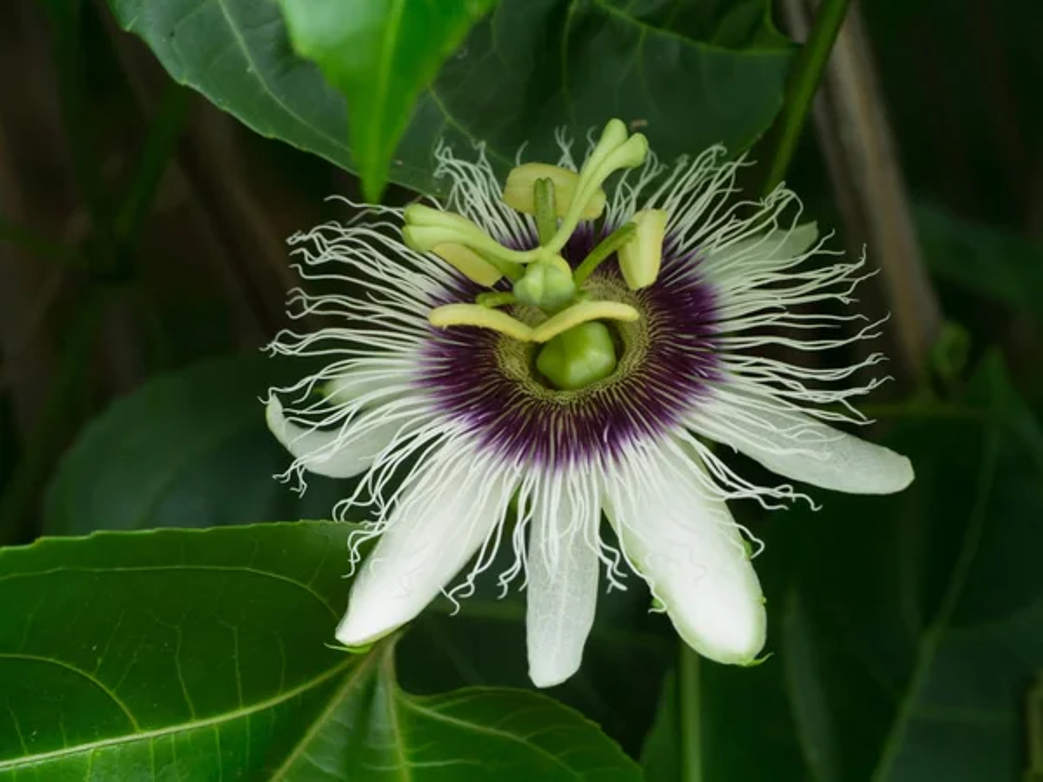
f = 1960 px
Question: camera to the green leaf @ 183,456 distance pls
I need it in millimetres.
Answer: Around 258 millimetres.

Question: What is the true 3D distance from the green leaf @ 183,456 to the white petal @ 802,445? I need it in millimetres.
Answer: Around 91 millimetres.

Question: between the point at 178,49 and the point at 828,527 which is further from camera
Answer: The point at 828,527.

